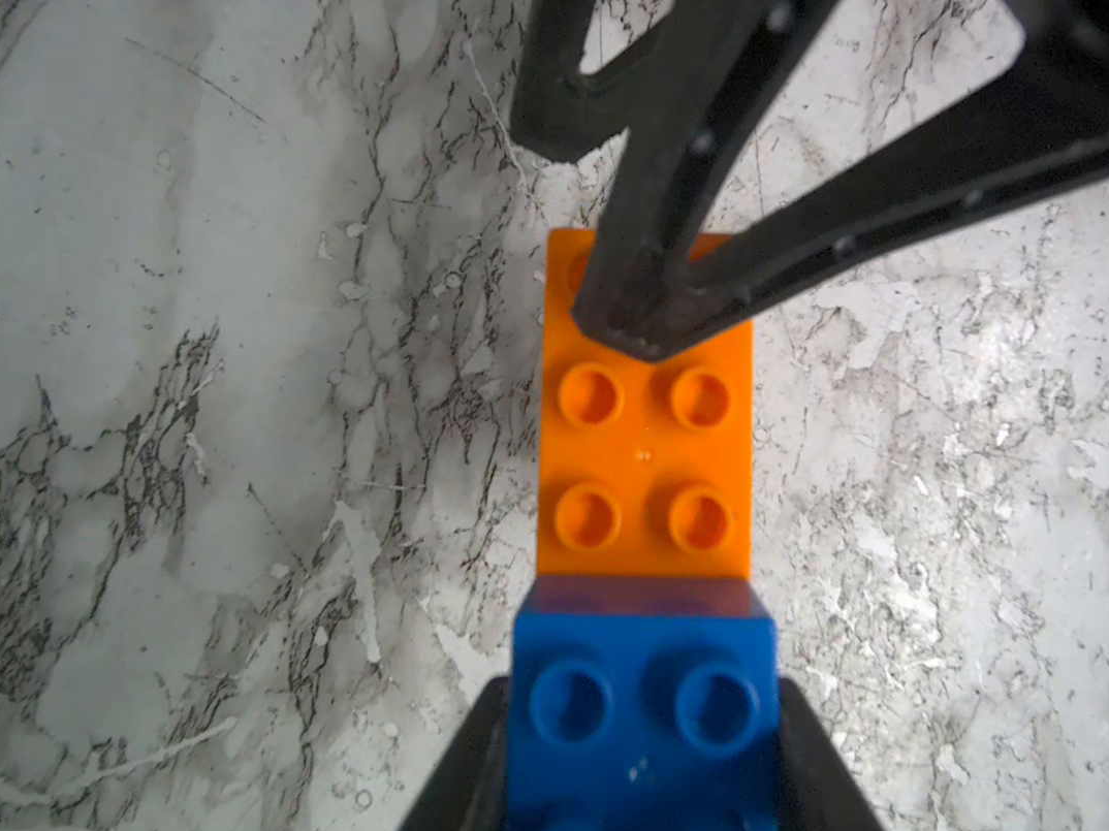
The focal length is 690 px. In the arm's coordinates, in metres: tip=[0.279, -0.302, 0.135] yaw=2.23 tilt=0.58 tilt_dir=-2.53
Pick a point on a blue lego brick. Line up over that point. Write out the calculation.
Blue lego brick: pixel (644, 677)
Spot straight below the gripper: (629, 710)
Error right in the image ≈ 0.002 m
Error up in the image ≈ 0.010 m
Image right, in the arm's axes = (cos(yaw), sin(yaw)) = (cos(2.23), sin(2.23)) = (-0.612, 0.790)
Image up, in the arm's axes = (-sin(yaw), cos(yaw)) = (-0.790, -0.612)
Move = error right × image right + error up × image up = 0.002 × (-0.612, 0.790) + 0.010 × (-0.790, -0.612) = (-0.009, -0.005) m
New position = tip + move = (0.279, -0.302) + (-0.009, -0.005) = (0.270, -0.307) m
Distance to move = √((-0.009)² + (-0.005)²) = 0.010 m
Lined up before moving (within 0.02 m)? 0.010 < 0.02, so yes
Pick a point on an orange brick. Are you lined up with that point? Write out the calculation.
Orange brick: pixel (644, 432)
Spot straight below the gripper: (629, 710)
Error right in the image ≈ 0.003 m
Error up in the image ≈ 0.036 m
Image right, in the arm's axes = (cos(yaw), sin(yaw)) = (cos(2.23), sin(2.23)) = (-0.612, 0.790)
Image up, in the arm's axes = (-sin(yaw), cos(yaw)) = (-0.790, -0.612)
Move = error right × image right + error up × image up = 0.003 × (-0.612, 0.790) + 0.036 × (-0.790, -0.612) = (-0.030, -0.020) m
New position = tip + move = (0.279, -0.302) + (-0.030, -0.020) = (0.249, -0.322) m
Distance to move = √((-0.030)² + (-0.020)²) = 0.036 m
Lined up (within 0.02 m)? 0.036 ≥ 0.02, so no
